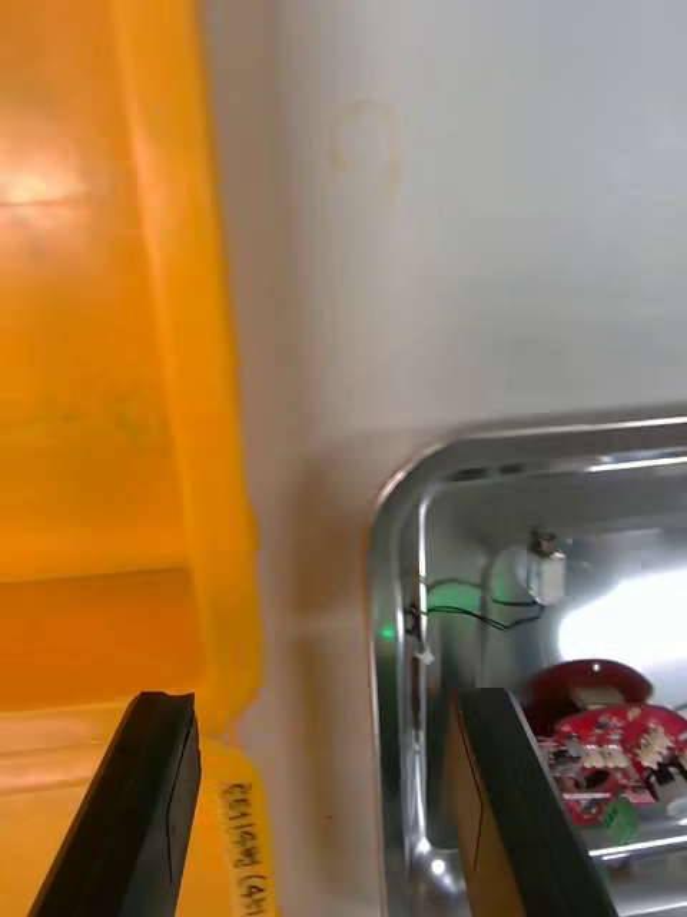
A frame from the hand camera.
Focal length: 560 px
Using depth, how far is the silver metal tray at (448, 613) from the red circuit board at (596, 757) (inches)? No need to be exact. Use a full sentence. The silver metal tray at (448, 613) and the red circuit board at (596, 757) are 4 inches apart.
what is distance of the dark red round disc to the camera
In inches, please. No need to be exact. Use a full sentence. Seen from the camera, the dark red round disc lies at a depth of 10 inches.
